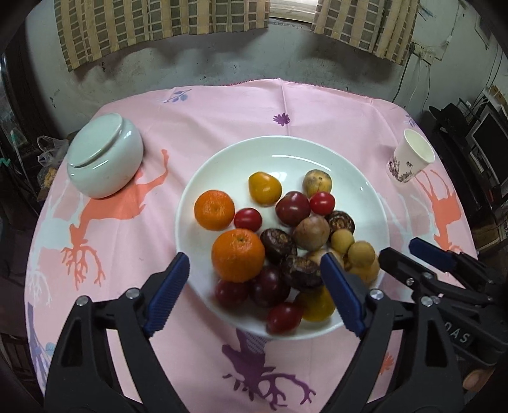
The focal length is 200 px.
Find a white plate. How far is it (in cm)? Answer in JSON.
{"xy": [286, 158], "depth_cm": 27.1}
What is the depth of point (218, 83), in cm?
77.2
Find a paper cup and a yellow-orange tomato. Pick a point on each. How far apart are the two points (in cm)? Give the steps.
Paper cup: pixel (413, 154), depth: about 21.6 cm
Yellow-orange tomato: pixel (265, 188), depth: about 22.1 cm
Offset across the image: about 23.6 cm
Depth offset = 22.1 - 21.6 = 0.5 cm
Straight-line distance = sqrt(offset across the image^2 + depth offset^2) = sqrt(23.6^2 + 0.5^2) = 23.6 cm
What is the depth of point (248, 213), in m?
0.208
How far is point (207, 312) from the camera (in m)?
0.178
